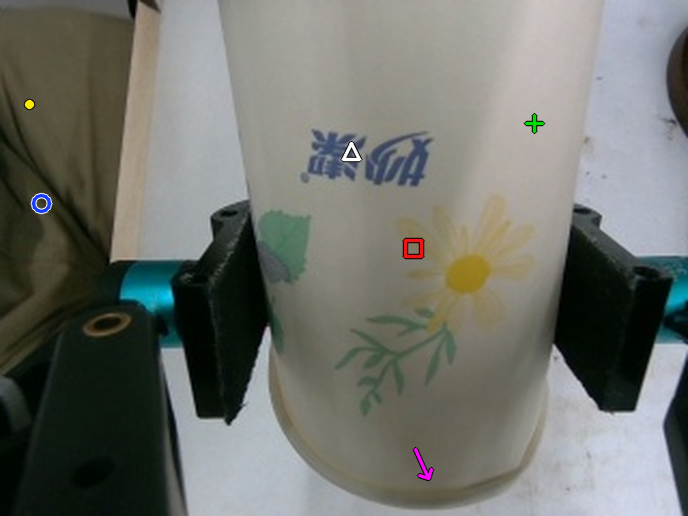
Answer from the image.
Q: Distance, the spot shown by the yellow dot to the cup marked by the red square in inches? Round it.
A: 13
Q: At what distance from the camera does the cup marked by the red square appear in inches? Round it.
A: 3
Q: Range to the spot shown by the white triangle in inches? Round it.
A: 3
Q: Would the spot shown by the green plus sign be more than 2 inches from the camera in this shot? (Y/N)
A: Y
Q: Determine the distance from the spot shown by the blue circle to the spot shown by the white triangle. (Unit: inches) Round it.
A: 12
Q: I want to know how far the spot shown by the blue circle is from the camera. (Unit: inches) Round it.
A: 12
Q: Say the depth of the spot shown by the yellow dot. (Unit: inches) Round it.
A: 12
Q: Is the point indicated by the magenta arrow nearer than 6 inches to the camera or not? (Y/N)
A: Y
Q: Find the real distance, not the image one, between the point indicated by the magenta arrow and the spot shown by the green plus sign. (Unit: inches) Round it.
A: 3
